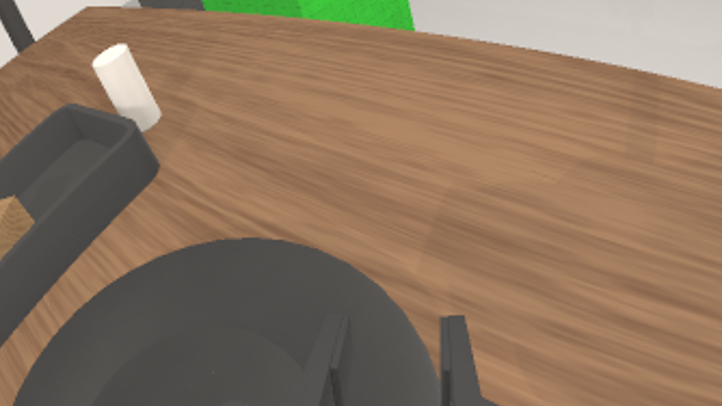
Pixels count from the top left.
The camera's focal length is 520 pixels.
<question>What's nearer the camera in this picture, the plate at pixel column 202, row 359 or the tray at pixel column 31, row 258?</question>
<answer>The plate</answer>
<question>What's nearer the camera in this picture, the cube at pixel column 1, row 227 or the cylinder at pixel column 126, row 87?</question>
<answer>The cube</answer>
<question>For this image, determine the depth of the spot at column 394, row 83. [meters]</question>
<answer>0.393 m</answer>
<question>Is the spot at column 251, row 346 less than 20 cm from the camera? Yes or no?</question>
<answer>No</answer>
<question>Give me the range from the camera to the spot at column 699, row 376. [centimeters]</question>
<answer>17.7 cm</answer>
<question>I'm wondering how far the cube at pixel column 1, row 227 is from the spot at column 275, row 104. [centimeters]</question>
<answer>24.3 cm</answer>
